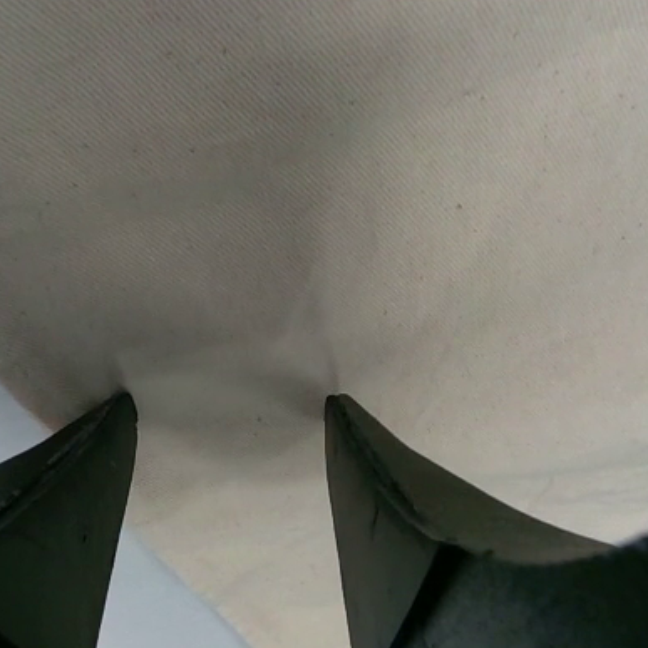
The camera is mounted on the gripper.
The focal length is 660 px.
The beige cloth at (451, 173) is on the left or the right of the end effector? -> right
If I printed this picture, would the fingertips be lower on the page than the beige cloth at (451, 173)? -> yes
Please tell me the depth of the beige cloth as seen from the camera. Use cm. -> 11.7 centimeters
